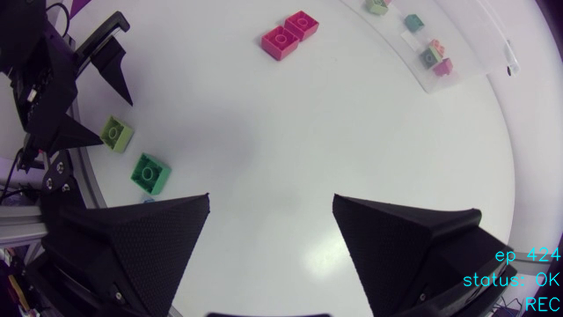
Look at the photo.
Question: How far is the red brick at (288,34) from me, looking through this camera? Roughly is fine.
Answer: 0.21 metres.

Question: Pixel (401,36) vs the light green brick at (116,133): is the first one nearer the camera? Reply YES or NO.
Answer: NO.

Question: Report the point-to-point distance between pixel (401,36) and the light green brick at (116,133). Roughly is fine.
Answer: 0.40 metres.

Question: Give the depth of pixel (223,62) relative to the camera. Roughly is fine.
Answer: 0.22 metres.

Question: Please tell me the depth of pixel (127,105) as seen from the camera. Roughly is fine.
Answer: 0.20 metres.

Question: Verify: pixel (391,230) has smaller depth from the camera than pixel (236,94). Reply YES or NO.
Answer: YES.

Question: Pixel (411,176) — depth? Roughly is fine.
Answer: 0.22 metres.

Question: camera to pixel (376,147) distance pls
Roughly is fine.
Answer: 0.22 metres.

